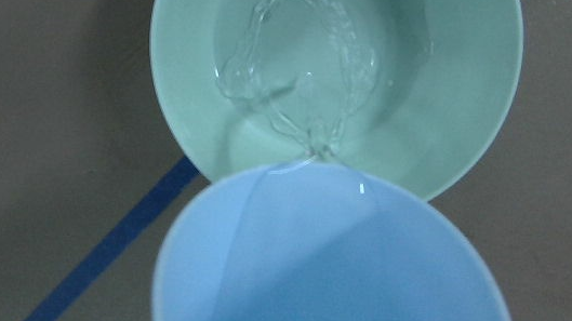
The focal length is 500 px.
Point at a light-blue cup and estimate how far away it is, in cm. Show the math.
Position in the image: (311, 255)
Edges: (159, 255), (478, 255)
Size in pixels = 478 − 159 = 319 px
True size ≈ 9.2 cm
Depth = focal length × true size ÷ size in pixels = 500 × 9.2 ÷ 319 = 14.4 cm
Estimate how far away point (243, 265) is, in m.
0.15
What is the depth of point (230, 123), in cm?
19.5
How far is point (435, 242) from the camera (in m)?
0.14
